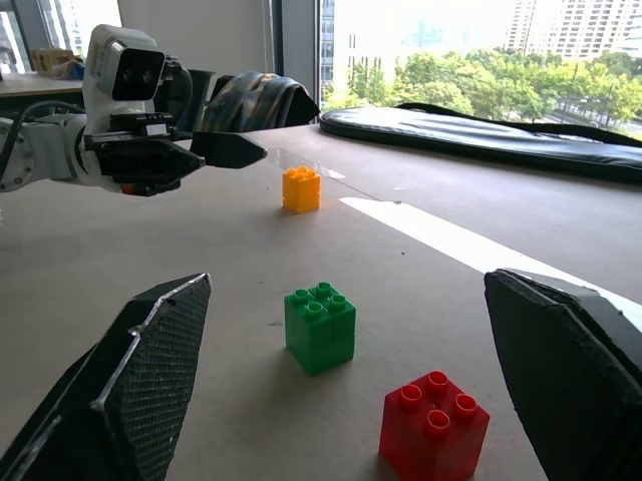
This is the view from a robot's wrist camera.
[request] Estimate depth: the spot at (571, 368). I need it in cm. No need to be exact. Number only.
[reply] 7
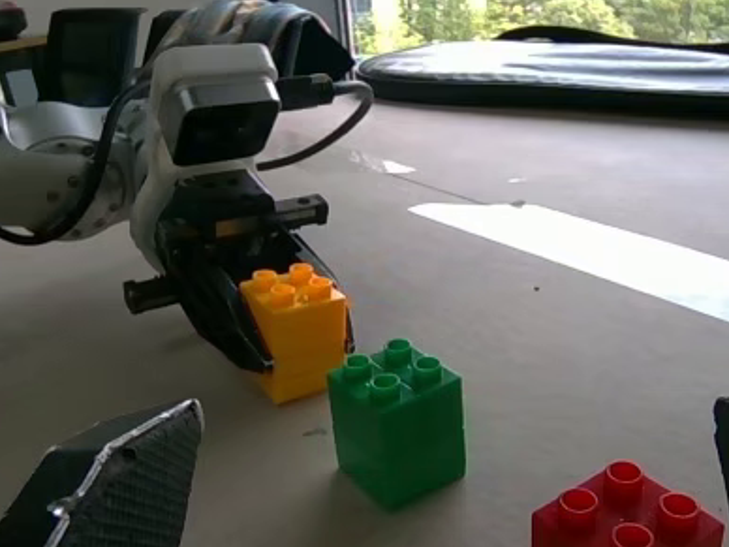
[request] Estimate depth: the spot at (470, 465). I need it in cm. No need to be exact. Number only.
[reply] 24
